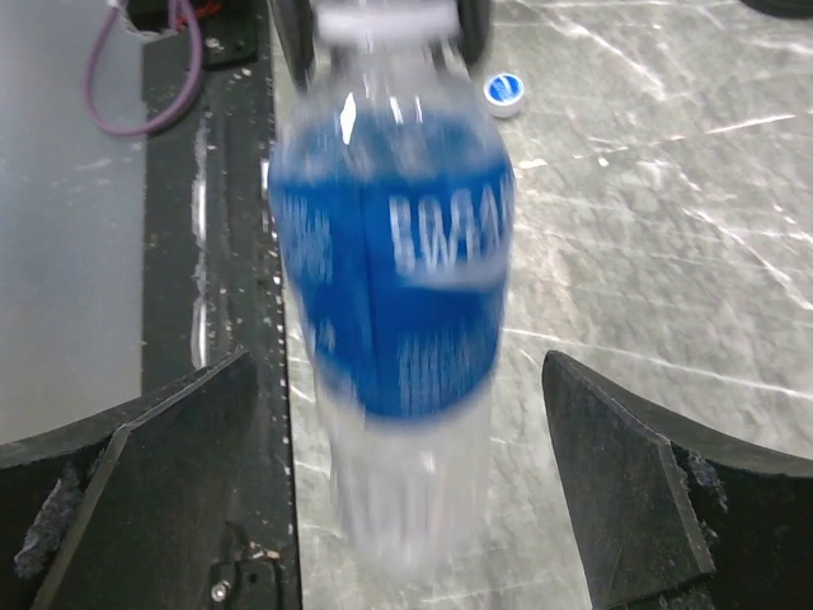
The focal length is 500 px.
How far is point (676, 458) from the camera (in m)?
0.074
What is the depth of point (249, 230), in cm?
40.4
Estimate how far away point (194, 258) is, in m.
0.403
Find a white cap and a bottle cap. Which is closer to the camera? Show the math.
White cap: pixel (343, 24), depth ≈ 10.1 cm
Bottle cap: pixel (503, 89), depth ≈ 38.4 cm
Depths: 10.1 < 38.4
Answer: white cap
